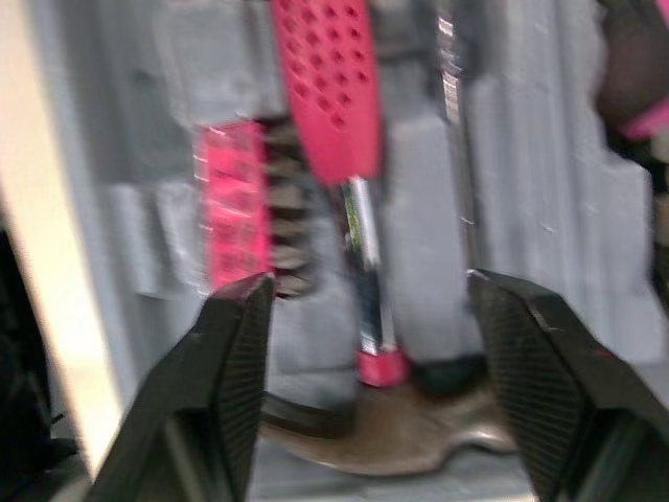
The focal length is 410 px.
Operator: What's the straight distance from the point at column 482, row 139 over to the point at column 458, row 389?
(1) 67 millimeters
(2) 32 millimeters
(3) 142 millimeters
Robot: 1
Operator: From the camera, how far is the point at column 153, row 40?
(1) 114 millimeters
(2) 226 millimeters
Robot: 1
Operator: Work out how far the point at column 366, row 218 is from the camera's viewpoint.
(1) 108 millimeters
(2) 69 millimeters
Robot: 1
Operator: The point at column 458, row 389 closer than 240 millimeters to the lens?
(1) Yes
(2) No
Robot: 1
